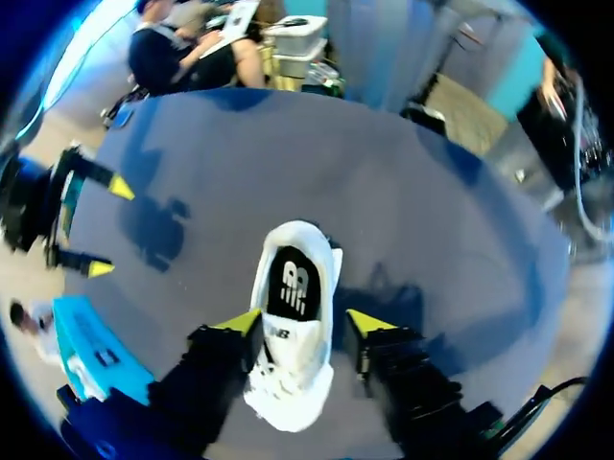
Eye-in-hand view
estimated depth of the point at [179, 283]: 28.0 centimeters
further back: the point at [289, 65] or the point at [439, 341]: the point at [289, 65]
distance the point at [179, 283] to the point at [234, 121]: 30.4 centimeters
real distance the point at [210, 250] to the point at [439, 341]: 38.1 centimeters
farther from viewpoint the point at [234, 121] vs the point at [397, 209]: the point at [234, 121]
